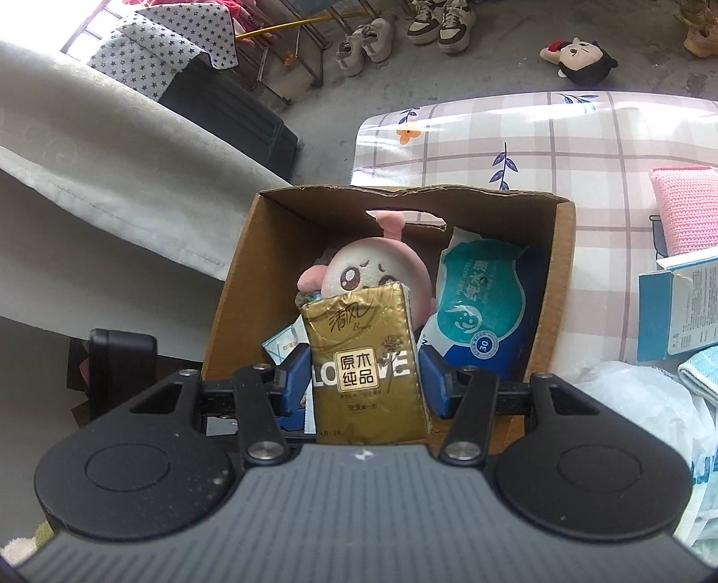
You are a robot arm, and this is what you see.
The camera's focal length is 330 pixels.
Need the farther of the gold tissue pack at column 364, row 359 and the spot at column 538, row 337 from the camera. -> Farther: the spot at column 538, row 337
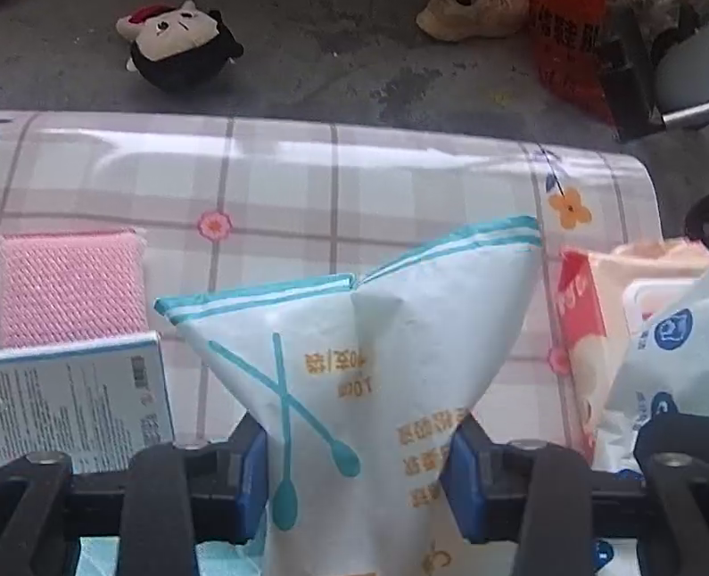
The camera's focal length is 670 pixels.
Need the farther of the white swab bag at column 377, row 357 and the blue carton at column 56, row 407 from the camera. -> Farther: the blue carton
